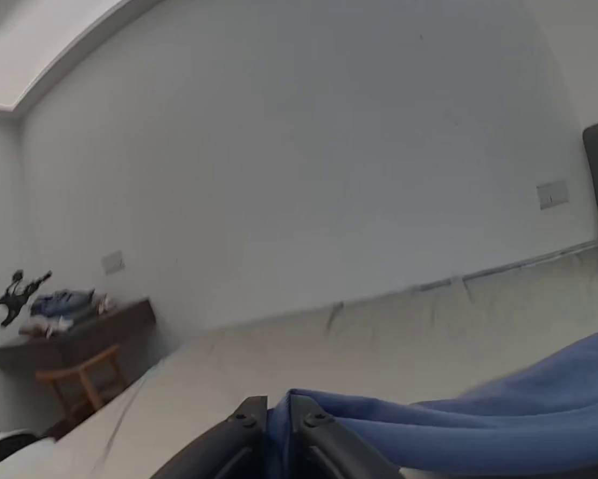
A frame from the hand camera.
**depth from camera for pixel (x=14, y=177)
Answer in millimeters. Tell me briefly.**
The z-distance from the camera to pixel (x=14, y=177) is 1553 mm.

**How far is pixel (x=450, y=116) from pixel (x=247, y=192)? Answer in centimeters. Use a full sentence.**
The segment joining pixel (x=450, y=116) and pixel (x=247, y=192) has a length of 92.1 cm.

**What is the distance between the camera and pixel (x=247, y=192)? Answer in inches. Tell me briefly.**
Looking through the camera, pixel (x=247, y=192) is about 51.5 in away.

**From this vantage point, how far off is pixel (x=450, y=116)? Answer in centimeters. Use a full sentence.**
The estimated depth of pixel (x=450, y=116) from the camera is 111.1 cm.

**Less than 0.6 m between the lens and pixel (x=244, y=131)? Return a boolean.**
False

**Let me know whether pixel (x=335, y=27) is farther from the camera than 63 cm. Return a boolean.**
True

